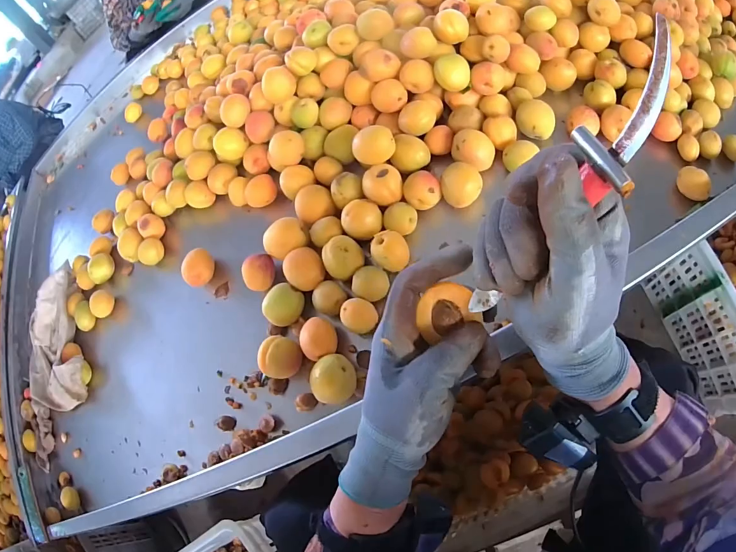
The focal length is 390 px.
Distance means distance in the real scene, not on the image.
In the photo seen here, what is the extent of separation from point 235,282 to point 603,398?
436mm

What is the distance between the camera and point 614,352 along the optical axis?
0.186 meters

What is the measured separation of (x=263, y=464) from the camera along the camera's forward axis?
345 millimetres

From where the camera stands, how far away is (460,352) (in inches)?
8.98

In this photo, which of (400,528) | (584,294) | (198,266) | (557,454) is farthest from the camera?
(198,266)

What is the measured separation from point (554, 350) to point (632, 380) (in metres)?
0.068

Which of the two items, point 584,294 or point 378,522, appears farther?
point 378,522

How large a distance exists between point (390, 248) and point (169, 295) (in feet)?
1.142

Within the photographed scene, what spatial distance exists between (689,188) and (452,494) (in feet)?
1.866

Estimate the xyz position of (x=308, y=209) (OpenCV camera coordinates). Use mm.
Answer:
(-68, -76, 441)

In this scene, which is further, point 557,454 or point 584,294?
point 557,454

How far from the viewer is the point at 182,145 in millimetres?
542

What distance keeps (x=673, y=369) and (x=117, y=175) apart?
90.9cm

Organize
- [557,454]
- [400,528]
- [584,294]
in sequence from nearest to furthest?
[584,294] < [557,454] < [400,528]

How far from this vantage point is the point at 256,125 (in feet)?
1.606

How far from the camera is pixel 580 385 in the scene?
19.4 cm

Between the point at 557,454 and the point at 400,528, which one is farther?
the point at 400,528

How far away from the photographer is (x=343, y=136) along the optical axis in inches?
18.22

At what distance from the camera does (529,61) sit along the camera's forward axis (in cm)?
38.7

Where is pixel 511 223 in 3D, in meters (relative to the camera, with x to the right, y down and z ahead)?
(0.070, -0.026, 0.182)

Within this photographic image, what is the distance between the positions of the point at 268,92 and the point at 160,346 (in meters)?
0.370

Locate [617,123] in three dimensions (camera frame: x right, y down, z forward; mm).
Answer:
(274, -179, 351)

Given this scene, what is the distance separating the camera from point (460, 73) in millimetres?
401
